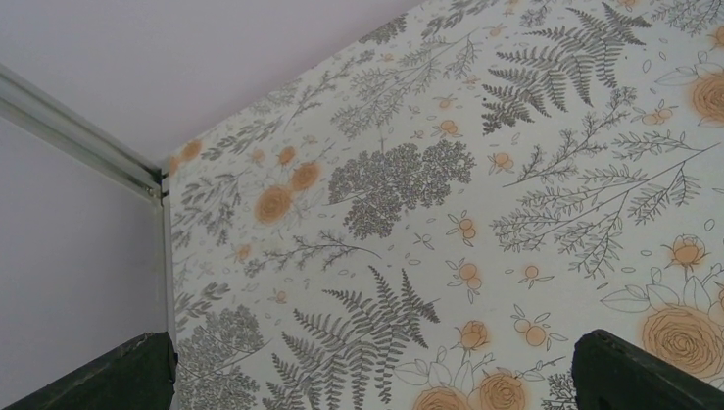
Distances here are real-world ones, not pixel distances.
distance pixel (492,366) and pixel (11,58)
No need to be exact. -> It comes to 49 cm.
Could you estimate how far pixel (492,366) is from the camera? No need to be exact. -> Roughly 27 cm.
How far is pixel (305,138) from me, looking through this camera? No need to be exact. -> 43 cm from the camera.
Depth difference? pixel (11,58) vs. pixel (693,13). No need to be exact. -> Pixel (11,58) is 7 cm farther back.
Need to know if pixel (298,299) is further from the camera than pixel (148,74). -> no
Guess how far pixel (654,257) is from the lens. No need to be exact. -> Roughly 26 cm from the viewpoint.
